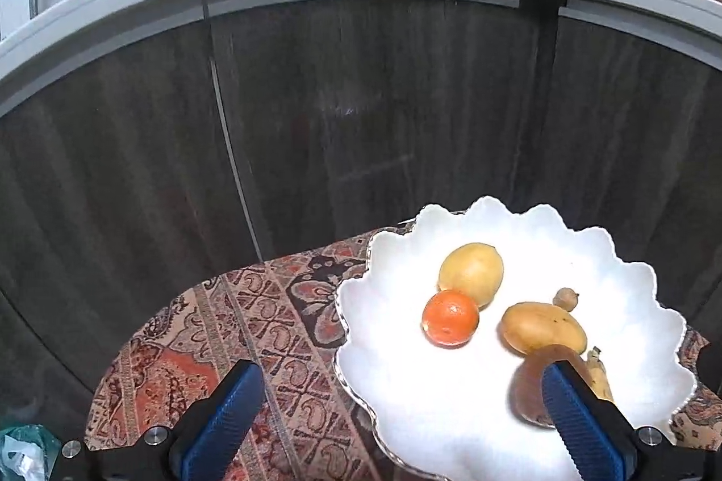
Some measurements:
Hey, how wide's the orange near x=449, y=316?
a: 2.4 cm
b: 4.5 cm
b

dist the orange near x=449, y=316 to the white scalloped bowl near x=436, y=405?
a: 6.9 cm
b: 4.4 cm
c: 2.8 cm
a

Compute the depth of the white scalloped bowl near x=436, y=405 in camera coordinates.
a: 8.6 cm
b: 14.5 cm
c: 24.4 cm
c

